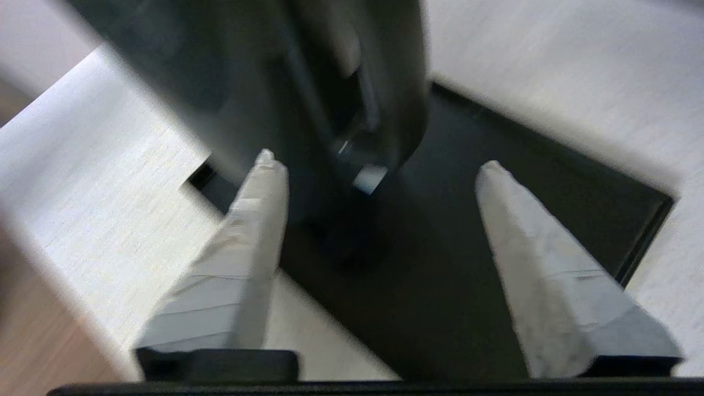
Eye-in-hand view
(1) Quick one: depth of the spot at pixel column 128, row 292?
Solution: 0.294 meters
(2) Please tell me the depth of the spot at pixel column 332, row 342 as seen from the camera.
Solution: 0.257 meters
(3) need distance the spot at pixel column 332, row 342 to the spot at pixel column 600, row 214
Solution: 0.226 meters
